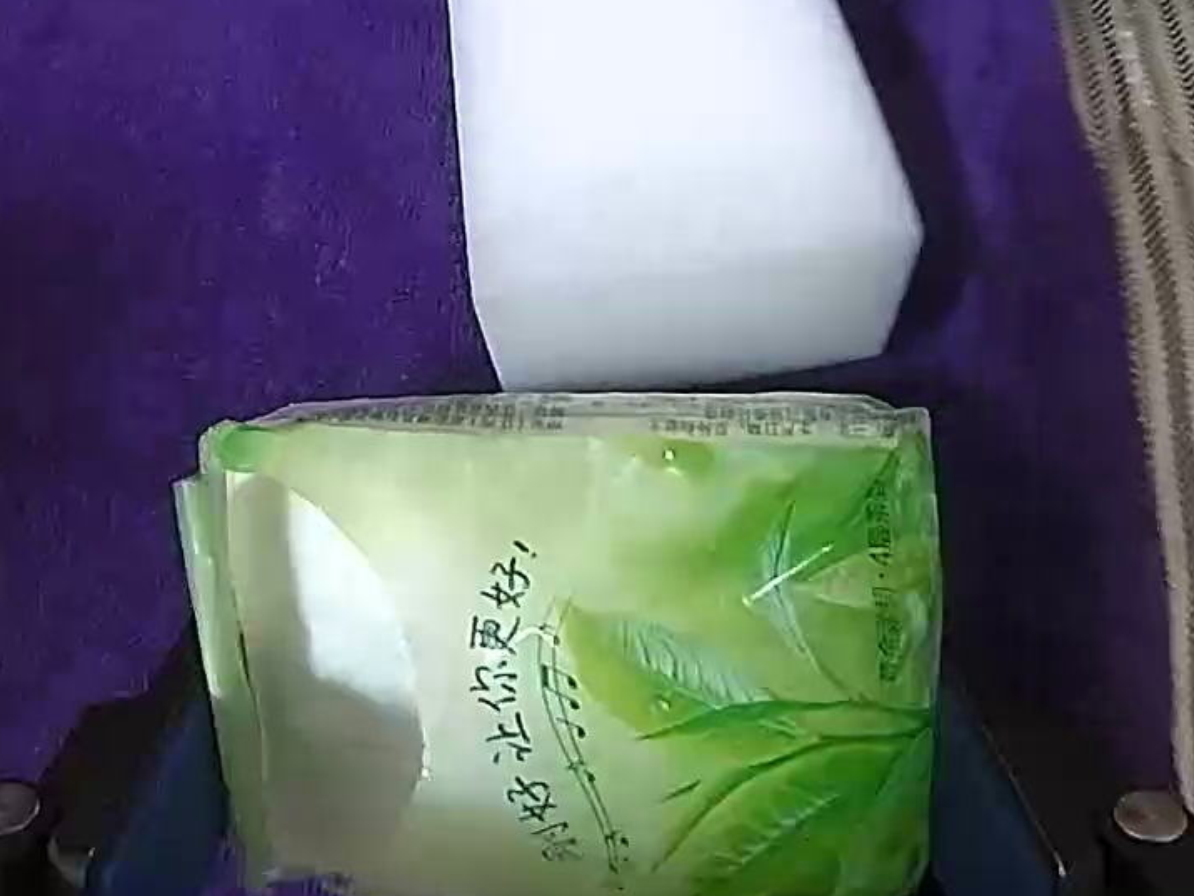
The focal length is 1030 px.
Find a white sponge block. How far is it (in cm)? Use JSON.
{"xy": [689, 196], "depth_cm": 11.2}
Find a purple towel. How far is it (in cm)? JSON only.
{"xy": [115, 82], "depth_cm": 16.6}
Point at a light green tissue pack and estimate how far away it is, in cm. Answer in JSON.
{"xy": [532, 654], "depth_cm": 9.2}
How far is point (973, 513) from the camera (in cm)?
11.2
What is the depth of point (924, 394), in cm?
12.5
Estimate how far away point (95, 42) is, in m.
0.170
